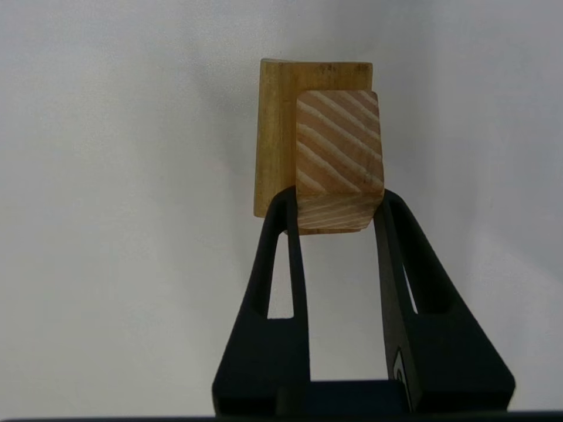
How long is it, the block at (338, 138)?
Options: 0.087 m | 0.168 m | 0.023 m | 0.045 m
0.045 m
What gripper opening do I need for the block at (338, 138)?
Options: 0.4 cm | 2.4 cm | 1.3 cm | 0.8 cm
2.4 cm
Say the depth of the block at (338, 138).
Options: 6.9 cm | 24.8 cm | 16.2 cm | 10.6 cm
10.6 cm
